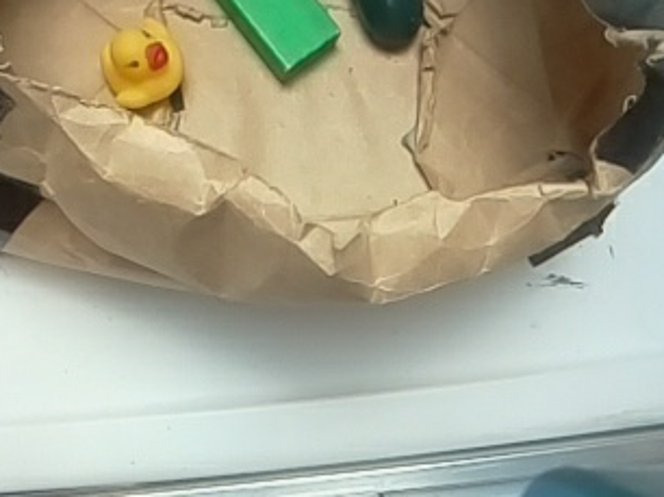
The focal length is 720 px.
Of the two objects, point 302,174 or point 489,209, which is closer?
point 489,209

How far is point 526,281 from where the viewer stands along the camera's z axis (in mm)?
370

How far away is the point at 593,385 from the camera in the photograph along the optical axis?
0.37m

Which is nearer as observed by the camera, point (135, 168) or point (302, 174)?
point (135, 168)

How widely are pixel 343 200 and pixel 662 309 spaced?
178mm

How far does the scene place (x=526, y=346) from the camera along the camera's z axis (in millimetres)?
367

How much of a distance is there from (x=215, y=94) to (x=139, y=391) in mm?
145

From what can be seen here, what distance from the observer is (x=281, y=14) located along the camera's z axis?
32.6cm

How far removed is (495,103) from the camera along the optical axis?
1.108 ft

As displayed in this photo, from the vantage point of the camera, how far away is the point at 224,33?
33.2cm

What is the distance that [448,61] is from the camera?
1.127 ft

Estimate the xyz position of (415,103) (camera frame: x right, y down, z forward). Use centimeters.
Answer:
(3.8, -6.7, 34.0)

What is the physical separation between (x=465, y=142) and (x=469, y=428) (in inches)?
5.39

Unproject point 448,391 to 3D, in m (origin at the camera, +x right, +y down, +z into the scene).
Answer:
(0.057, 0.069, 0.357)

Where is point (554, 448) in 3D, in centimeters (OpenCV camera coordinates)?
(11.0, 9.8, 36.4)

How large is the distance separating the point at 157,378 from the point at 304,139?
0.436 feet

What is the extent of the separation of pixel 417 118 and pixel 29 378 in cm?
22.1

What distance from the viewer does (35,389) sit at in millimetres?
328

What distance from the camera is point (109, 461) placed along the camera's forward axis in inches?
12.94

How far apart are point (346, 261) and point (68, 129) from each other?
9.2 cm
